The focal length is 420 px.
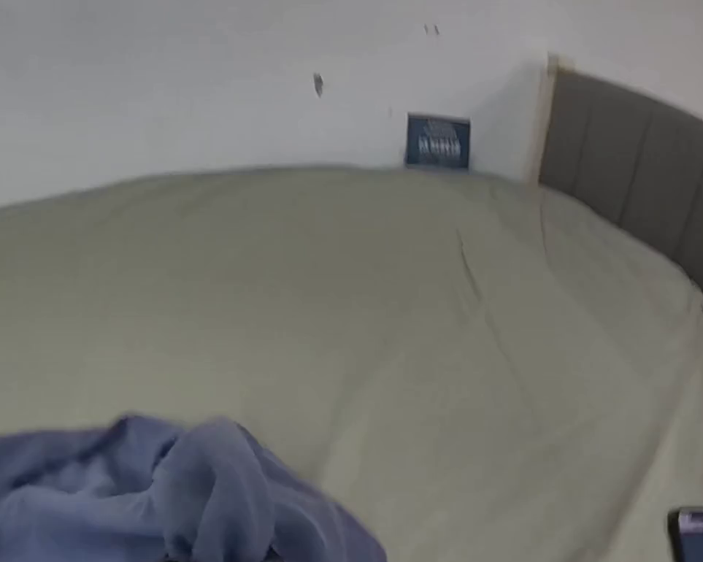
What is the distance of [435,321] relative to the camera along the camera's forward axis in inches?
17.33

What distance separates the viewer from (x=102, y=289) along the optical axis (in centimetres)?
42.7

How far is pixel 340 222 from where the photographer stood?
25.10 inches

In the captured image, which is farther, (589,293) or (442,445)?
(589,293)

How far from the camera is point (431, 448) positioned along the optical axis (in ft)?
0.99

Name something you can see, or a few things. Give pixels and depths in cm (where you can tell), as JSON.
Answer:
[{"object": "beige bed sheet", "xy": [360, 347], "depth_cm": 39.1}, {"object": "blue shirt", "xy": [11, 530]}]

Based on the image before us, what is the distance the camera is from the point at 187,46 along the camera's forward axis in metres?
0.78

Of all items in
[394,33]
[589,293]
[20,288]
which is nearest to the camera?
[20,288]

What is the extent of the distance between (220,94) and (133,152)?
0.24 metres

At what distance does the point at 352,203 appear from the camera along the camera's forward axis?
71.6cm

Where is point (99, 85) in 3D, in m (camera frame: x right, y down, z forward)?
(-0.516, -0.470, 0.756)

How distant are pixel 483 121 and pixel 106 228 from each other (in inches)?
37.09

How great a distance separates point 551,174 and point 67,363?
109.2cm

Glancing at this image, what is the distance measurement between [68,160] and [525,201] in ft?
3.37

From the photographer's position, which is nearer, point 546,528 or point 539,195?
point 546,528

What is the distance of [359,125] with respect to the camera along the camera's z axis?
983mm

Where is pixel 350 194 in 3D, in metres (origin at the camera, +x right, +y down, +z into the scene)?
(0.002, -0.157, 0.758)

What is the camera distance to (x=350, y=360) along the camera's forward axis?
37.3cm
